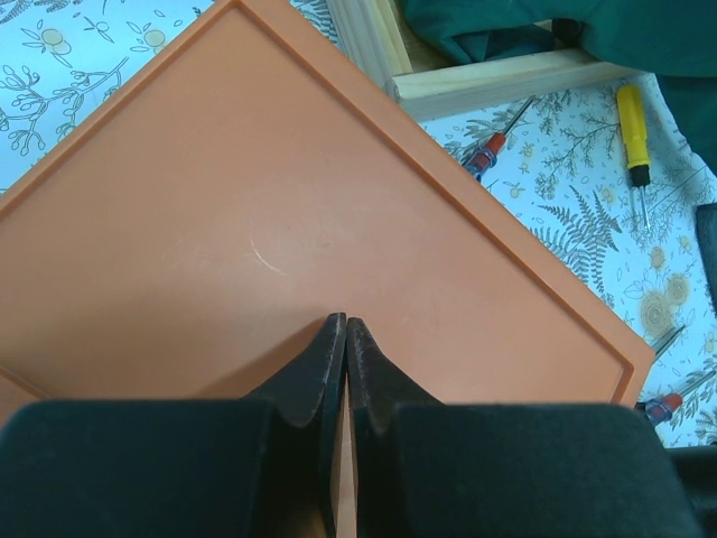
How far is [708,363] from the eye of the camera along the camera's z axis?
0.43 metres

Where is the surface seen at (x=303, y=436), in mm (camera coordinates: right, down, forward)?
(-5, 17, 44)

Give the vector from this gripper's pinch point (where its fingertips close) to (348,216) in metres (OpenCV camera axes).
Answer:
(0.001, -0.038, 0.007)

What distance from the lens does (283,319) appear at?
14.5 cm

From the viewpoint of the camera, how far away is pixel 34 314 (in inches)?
4.74

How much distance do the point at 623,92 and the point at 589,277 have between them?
0.610ft

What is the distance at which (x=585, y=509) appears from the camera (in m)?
0.03

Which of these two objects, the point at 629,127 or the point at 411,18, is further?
the point at 629,127

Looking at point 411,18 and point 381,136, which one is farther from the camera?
point 411,18

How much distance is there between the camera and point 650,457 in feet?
0.10

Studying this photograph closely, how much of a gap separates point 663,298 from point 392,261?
38.3cm

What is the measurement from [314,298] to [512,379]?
0.09m

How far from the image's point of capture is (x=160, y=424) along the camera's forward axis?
33mm

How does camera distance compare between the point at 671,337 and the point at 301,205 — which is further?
the point at 671,337

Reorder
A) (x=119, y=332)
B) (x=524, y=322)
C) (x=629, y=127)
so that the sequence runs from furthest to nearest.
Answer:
(x=629, y=127)
(x=524, y=322)
(x=119, y=332)

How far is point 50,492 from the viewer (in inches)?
1.17

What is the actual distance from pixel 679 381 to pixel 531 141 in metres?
0.27

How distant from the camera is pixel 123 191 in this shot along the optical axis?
0.13 meters

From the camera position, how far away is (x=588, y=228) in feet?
1.29

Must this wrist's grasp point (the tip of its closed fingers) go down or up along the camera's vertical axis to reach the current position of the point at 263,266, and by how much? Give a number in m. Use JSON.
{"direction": "up", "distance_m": 0.020}

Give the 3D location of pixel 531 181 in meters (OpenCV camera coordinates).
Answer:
(0.156, -0.079, 0.376)

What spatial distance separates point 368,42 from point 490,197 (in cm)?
17.7

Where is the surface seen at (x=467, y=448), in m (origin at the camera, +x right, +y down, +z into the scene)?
(0.009, 0.013, 0.032)

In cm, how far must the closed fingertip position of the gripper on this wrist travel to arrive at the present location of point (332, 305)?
0.9

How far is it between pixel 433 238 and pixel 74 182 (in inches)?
4.73

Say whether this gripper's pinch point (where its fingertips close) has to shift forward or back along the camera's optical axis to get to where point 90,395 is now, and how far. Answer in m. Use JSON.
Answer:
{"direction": "back", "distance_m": 0.026}

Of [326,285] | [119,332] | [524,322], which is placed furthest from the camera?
[524,322]
